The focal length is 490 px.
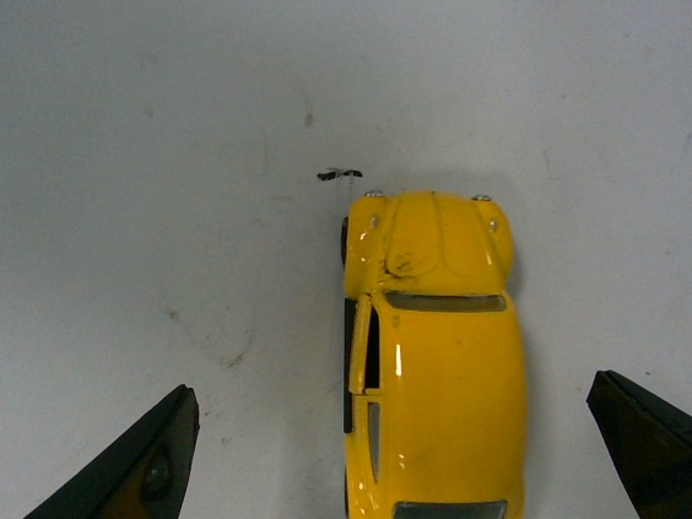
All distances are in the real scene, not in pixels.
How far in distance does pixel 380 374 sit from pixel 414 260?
2.9 centimetres

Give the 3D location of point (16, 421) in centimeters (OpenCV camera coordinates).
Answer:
(-9.0, 4.4, 12.8)

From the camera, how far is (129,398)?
0.437 feet

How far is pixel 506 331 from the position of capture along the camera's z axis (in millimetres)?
112

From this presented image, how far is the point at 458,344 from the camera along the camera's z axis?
0.108 meters

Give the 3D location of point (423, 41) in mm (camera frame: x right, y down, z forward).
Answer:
(27, -77, 175)

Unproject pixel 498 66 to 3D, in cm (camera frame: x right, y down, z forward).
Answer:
(5.5, -7.0, 18.0)

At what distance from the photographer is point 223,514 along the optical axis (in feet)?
0.427

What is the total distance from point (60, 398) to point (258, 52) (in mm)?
122

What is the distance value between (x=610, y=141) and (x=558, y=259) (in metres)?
0.051

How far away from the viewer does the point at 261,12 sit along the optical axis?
167mm

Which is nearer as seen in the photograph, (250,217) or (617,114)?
(250,217)

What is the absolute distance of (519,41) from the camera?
185 millimetres

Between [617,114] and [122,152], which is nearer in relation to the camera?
[122,152]

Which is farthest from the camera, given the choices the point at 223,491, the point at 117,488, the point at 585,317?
the point at 585,317

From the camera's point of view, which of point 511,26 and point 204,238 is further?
point 511,26

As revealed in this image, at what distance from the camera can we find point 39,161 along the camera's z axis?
0.146m

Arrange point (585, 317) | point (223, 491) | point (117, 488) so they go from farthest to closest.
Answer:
point (585, 317)
point (223, 491)
point (117, 488)

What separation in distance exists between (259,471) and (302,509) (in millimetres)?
16

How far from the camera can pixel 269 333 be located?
0.469 feet

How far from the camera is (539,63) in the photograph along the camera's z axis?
7.26 inches

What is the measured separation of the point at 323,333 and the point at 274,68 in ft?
0.291

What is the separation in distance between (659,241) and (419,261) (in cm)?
10.7
